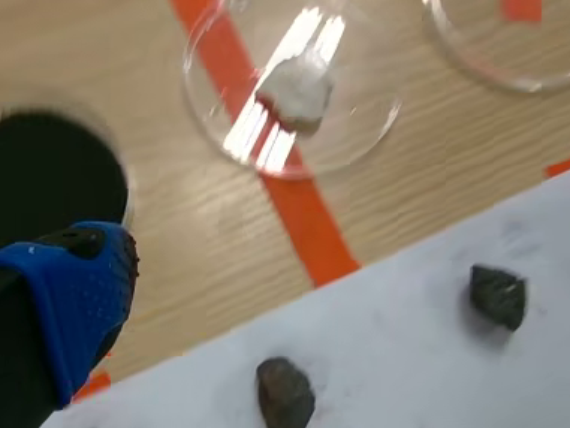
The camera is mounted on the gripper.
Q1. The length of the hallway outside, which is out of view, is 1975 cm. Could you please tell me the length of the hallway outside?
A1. 1975 cm

Q2. What's the 3D distance the spot at (207, 319) to the dark stones at (285, 395) (cm)? Digits only.
A2. 4.4

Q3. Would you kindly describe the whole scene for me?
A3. A light wooden surface is marked with strips of orange-red tape, and a clear round dish near the top holds a pale, stone-like piece. Part of another clear dish is at the top right, and two dark, rock-like pieces rest on a white sheet along the bottom. At the left edge are a blue and black gripper part and a round black shape.

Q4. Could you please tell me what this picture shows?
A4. It shows a wooden surface with clear round dishes, strips of orange-red tape and a white sheet with dark, rock-like pieces on it, with part of a blue and black gripper at the left edge.

